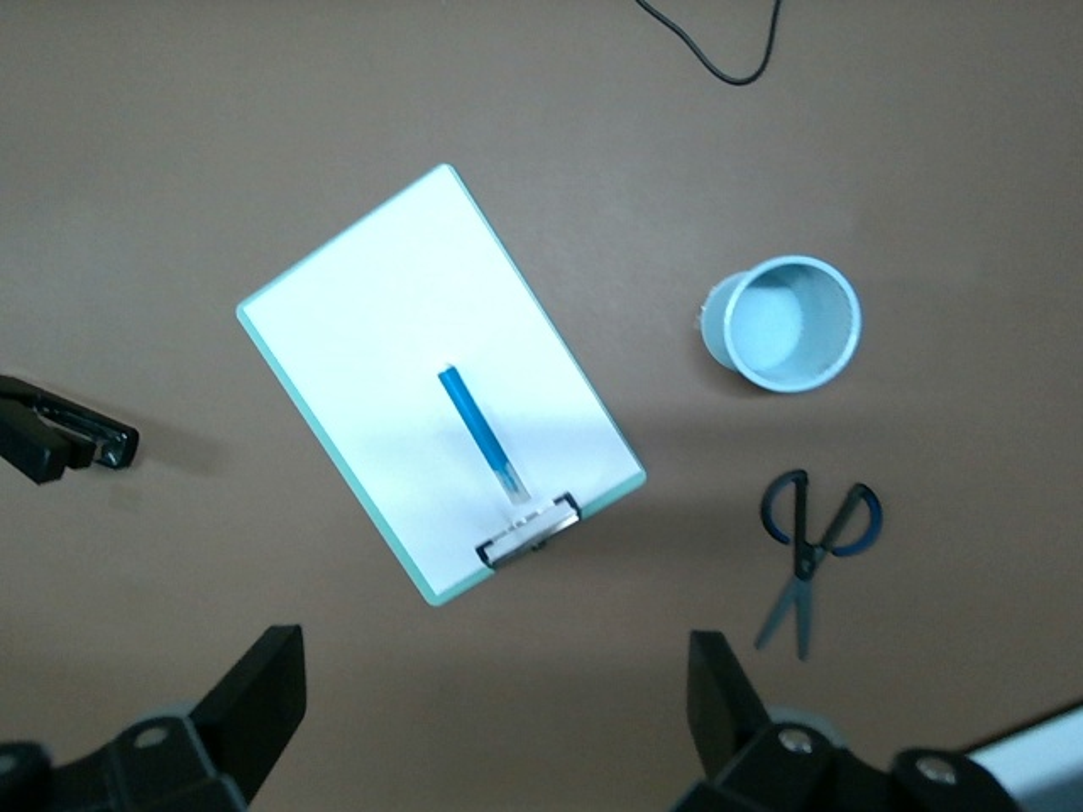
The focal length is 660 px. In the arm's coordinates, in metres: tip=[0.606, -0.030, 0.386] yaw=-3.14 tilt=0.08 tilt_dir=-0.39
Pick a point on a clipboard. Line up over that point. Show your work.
Clipboard: pixel (391, 323)
Where the gripper would land: (560, 440)
Offset right in the image ~ -0.140 m
Offset up in the image ~ 0.098 m
Image right, in the arm's axes = (cos(yaw), sin(yaw)) = (cos(-3.14), sin(-3.14)) = (-1.000, -0.002)
Image up, in the arm's axes = (-sin(yaw), cos(yaw)) = (0.002, -1.000)
Move = offset right * image right + offset up * image up = -0.140 * (-1.000, -0.002) + 0.098 * (0.002, -1.000) = (0.140, -0.098) m
New position = tip + move = (0.606, -0.030) + (0.140, -0.098) = (0.746, -0.128) m
Distance to move = sqrt(0.140**2 + (-0.098)**2) = 0.171 m
Already lined up (within 0.02 m)? 0.171 >= 0.02, so no
